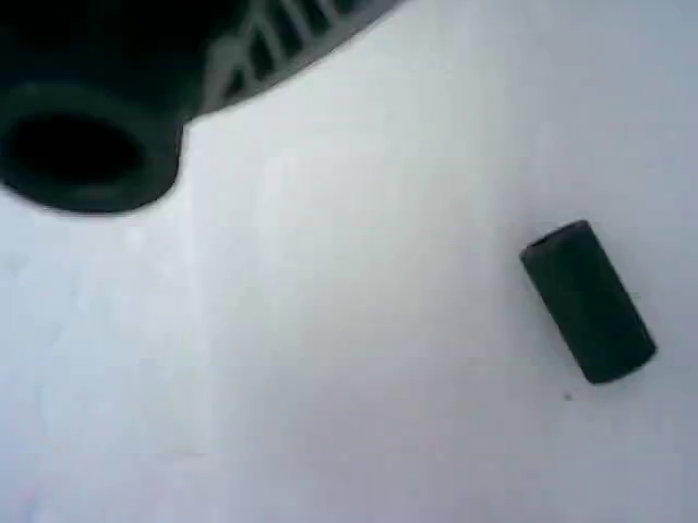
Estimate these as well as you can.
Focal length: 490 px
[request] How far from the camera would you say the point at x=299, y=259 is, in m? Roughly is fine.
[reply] I'd estimate 0.25 m.
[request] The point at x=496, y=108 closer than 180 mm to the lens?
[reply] No.
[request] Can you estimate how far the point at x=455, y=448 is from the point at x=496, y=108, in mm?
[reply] Somewhere around 170 mm.
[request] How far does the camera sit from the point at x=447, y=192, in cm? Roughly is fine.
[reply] I'd estimate 24 cm.
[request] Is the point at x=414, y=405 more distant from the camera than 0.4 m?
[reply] No.
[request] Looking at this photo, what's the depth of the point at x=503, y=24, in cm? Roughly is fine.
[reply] I'd say 24 cm.
